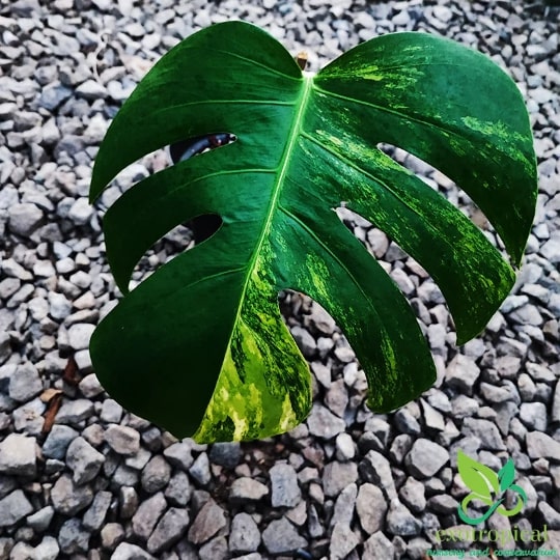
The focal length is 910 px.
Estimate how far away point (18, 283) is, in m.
0.695
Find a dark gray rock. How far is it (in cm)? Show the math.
Location: (370, 508)
Edge pixels: (367, 482), (372, 533)
Size in pixels = √((372 - 367)² + (533 - 482)²) = 51 px
Actual size ≈ 3.5 cm
Distance from the camera = focal length · actual size / size in pixels = 910 · 3.5 / 51 = 62.5 cm
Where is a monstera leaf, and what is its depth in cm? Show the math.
Location: (292, 221)
Edge pixels: (93, 364), (507, 78)
Size in pixels = √((507 - 93)² + (364 - 78)²) = 503 px
Actual size ≈ 27.8 cm
Distance from the camera = focal length · actual size / size in pixels = 910 · 27.8 / 503 = 50.3 cm
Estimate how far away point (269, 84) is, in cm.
53.9
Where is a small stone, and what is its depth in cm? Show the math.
Location: (378, 473)
Edge pixels: (366, 454), (395, 497)
Size in pixels = √((395 - 366)² + (497 - 454)²) = 52 px
Actual size ≈ 3.6 cm
Distance from the camera = focal length · actual size / size in pixels = 910 · 3.6 / 52 = 63.0 cm
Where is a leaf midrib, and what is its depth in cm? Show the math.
Location: (276, 194)
Edge pixels: (222, 368), (311, 78)
Size in pixels = √((311 - 222)² + (368 - 78)²) = 303 px
Actual size ≈ 17.7 cm
Distance from the camera = focal length · actual size / size in pixels = 910 · 17.7 / 303 = 53.2 cm
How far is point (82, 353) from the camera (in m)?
0.661
